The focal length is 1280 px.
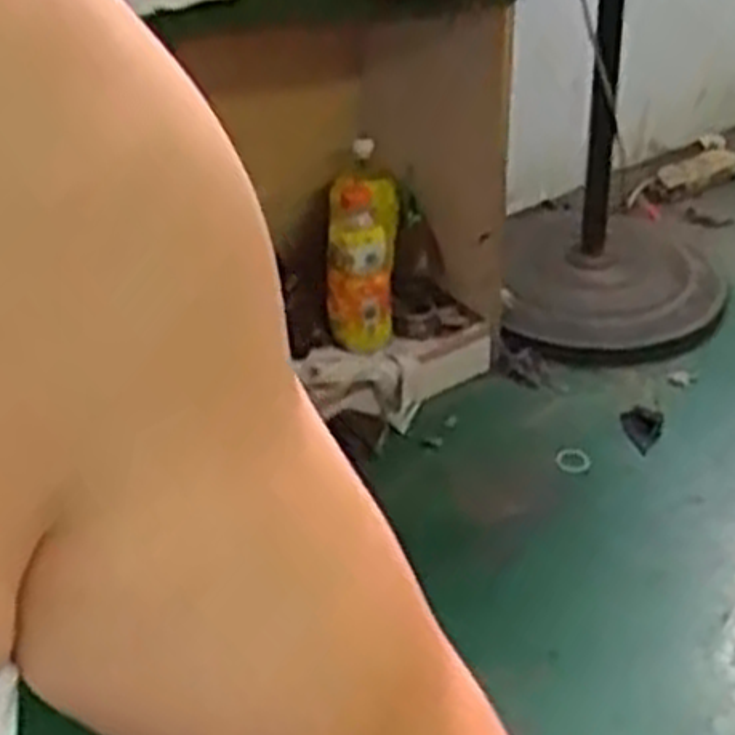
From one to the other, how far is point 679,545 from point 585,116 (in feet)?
2.278

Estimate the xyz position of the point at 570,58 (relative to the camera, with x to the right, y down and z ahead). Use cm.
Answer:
(30.3, -46.0, 190.3)

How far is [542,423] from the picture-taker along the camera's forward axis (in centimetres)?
173.7

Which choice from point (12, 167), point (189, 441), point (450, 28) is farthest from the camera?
point (450, 28)

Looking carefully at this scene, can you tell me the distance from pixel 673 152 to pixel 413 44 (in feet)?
3.304

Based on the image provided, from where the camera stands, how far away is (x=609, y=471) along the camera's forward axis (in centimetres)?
161.4

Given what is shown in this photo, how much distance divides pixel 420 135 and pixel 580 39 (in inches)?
12.14

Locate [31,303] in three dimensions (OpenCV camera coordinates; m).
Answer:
(-0.063, -0.012, 0.239)

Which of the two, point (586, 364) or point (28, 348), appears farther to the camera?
point (586, 364)

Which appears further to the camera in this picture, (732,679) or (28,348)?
(732,679)

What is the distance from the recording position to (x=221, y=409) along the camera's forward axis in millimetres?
271

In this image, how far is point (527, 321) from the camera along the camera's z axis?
6.812 feet

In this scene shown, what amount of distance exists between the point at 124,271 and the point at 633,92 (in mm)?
2299

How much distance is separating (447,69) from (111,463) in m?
1.460

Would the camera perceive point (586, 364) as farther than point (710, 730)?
Yes

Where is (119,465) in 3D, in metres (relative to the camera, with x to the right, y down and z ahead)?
(-0.051, 0.020, 0.260)

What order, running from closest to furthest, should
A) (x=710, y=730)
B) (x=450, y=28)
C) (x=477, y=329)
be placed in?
(x=710, y=730), (x=450, y=28), (x=477, y=329)

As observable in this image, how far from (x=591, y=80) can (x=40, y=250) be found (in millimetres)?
1739

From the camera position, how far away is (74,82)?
0.238 meters

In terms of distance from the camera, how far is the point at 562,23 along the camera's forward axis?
1.870 m

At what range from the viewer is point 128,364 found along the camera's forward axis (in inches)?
9.95

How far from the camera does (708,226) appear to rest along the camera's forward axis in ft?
7.852

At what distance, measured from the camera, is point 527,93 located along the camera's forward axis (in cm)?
203.4
